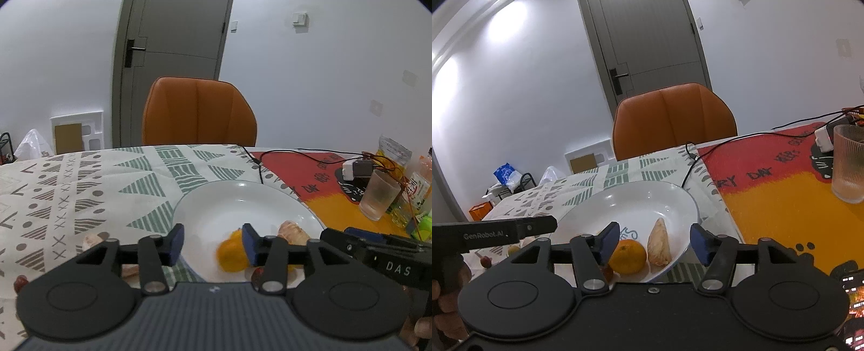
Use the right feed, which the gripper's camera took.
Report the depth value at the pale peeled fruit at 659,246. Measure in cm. It's about 20.0 cm away.
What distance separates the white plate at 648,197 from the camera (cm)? I'd estimate 31.2 cm.
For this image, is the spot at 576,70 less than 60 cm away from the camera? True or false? false
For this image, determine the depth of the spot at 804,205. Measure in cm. 23.2 cm or so.
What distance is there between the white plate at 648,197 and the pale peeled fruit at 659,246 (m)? Roughly 0.120 m in a straight line.
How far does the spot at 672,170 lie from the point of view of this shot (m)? Estimated at 0.424 m.
